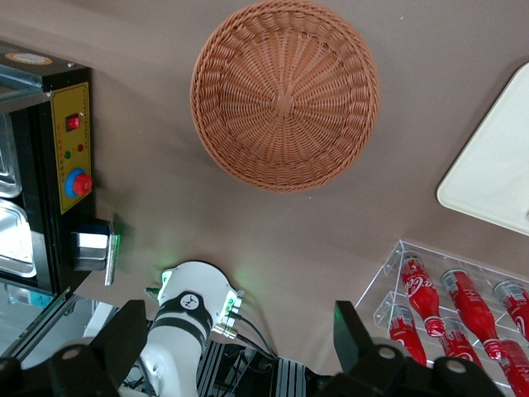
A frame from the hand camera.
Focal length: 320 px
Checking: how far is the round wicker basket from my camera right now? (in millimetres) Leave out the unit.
530
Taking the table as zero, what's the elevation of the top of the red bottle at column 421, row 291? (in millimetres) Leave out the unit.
173
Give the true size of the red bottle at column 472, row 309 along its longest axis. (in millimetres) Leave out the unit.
184
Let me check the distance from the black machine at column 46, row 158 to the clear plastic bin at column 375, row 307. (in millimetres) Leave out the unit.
721
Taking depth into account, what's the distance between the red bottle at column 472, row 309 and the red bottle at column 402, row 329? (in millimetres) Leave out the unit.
144
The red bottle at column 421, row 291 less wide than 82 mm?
Yes
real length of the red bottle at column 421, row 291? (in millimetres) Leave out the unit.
163
